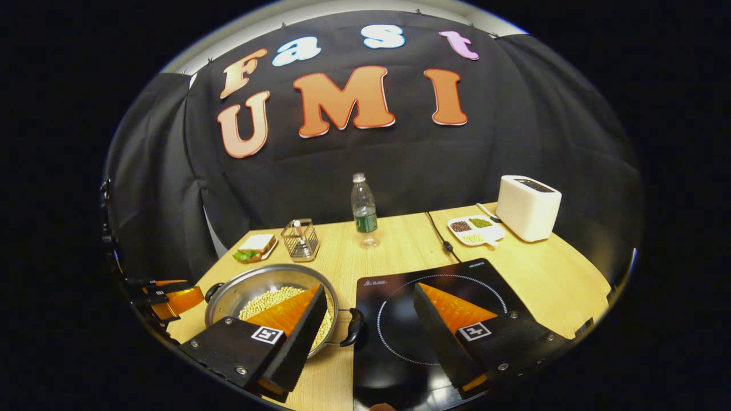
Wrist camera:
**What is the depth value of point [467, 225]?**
Close to 19.4 in.

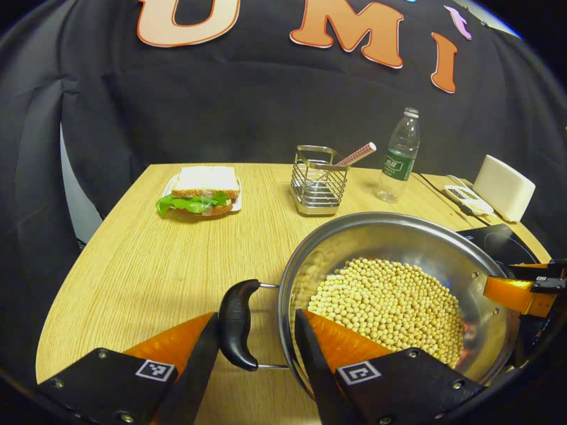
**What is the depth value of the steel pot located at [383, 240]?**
Close to 10.5 in.

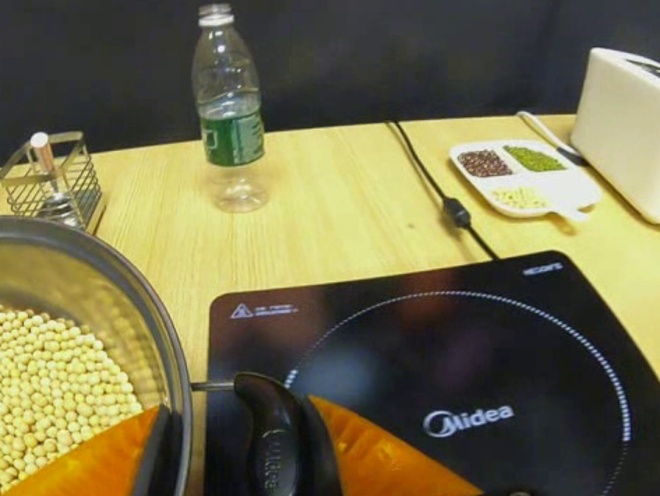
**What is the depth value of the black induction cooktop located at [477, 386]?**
Close to 8.9 in.

